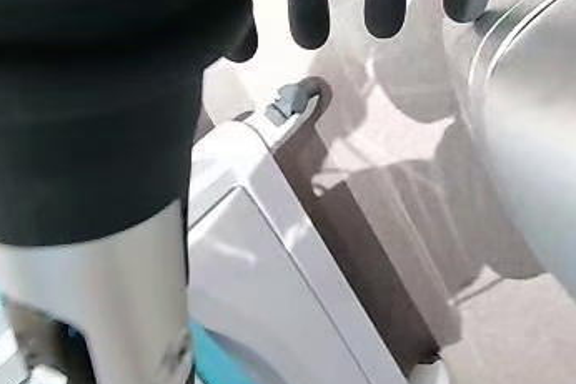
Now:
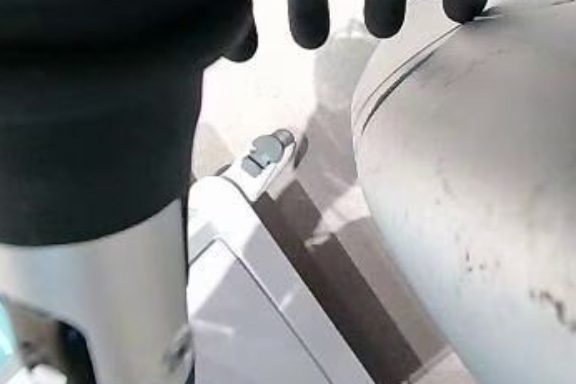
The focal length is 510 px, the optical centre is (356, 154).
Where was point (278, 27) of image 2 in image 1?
out of view
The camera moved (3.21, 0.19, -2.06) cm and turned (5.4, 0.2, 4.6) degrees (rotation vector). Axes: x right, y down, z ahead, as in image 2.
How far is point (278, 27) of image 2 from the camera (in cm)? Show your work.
Same point in image 1: out of view, so can't triangulate
Depth by eye: about 80.0 cm
